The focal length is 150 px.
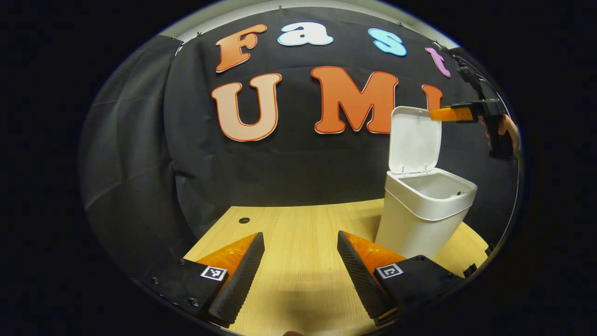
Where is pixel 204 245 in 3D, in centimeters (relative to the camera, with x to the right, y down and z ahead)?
(-36.6, 32.8, 42.6)

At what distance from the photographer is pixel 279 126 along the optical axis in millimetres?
535

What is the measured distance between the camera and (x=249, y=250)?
0.100 metres

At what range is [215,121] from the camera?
0.538 metres

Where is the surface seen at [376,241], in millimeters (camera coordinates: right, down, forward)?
(249, 257, 389)

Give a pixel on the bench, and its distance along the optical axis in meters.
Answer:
(303, 261), 0.392 meters

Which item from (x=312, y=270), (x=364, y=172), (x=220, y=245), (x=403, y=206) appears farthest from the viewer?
(x=364, y=172)

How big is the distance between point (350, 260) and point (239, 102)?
621 millimetres

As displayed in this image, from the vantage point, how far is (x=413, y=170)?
33.8cm

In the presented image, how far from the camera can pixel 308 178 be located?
24.28 inches

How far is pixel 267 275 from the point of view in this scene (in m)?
0.335

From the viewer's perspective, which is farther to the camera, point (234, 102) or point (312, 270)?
point (234, 102)

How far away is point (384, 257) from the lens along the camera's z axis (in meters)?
0.079

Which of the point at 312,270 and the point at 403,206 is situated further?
the point at 312,270

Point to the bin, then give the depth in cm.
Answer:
(422, 212), 19.3 cm

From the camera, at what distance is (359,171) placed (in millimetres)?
601

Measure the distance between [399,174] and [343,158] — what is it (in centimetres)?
26.9

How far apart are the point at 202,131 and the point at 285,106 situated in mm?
389

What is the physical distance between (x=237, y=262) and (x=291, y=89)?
57.1 cm
